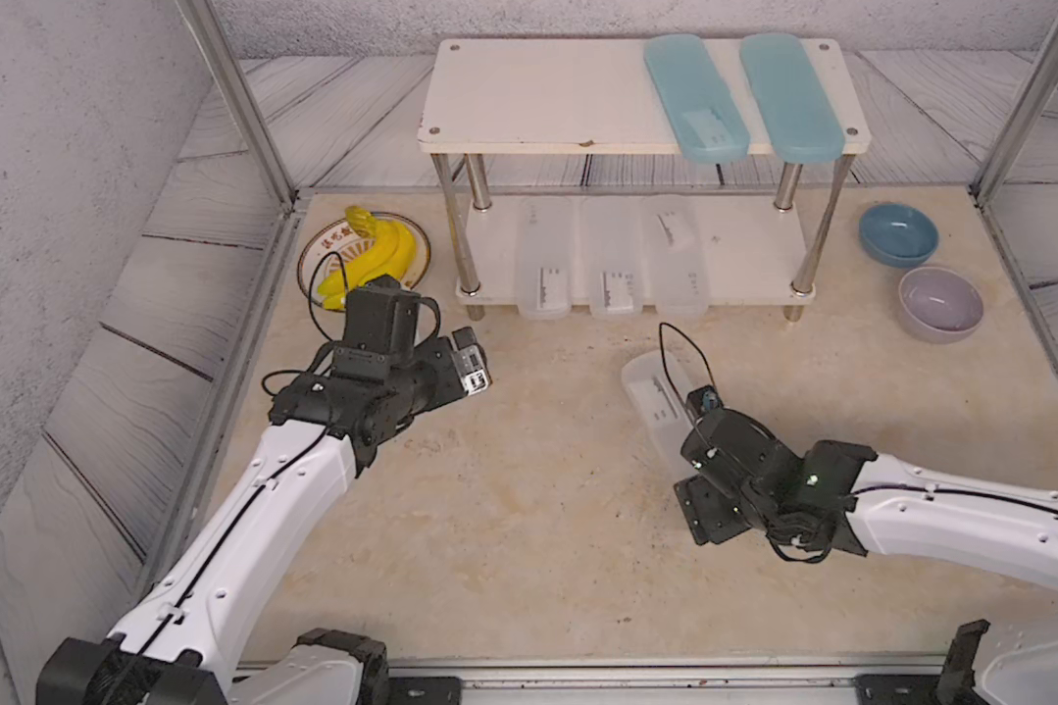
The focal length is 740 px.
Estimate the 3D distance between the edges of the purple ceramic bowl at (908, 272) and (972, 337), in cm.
11.6
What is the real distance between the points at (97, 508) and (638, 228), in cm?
74.2
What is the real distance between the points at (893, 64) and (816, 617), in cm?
76.2
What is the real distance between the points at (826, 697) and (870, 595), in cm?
12.0
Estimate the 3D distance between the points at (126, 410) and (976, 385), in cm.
106.9
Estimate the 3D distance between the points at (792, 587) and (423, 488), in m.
0.449
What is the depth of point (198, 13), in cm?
99.3
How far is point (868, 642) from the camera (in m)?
0.801
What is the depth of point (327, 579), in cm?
84.9
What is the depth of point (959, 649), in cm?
68.3
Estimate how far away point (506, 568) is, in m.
0.852
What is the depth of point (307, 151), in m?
1.216
